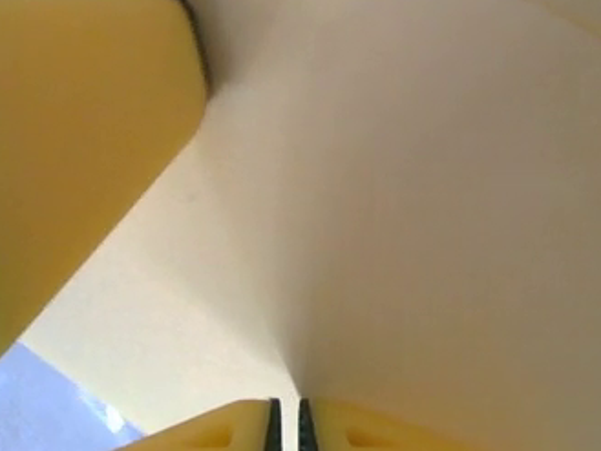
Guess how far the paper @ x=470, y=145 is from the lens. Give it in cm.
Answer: Around 7 centimetres.
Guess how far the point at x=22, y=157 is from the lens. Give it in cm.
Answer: Around 6 centimetres.
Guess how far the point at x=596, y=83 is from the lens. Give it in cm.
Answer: Around 6 centimetres.
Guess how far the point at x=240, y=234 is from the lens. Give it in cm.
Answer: Around 10 centimetres.
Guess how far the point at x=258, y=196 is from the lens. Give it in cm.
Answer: Around 9 centimetres.
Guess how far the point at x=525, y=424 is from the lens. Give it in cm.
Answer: Around 9 centimetres.
